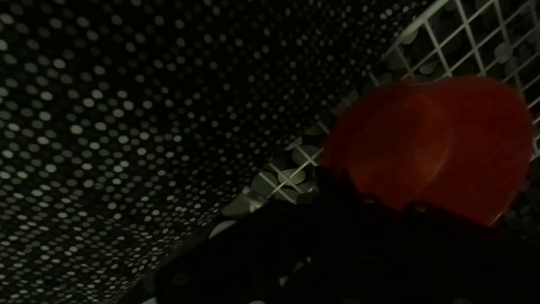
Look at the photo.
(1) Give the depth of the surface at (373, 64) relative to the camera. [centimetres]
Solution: 22.7 centimetres
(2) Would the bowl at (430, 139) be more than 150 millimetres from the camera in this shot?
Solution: Yep
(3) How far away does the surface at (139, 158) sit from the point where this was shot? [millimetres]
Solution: 184 millimetres
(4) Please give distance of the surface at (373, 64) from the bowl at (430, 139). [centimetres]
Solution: 6.7 centimetres
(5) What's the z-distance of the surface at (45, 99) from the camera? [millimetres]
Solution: 149 millimetres
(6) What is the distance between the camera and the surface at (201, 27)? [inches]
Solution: 6.4 inches
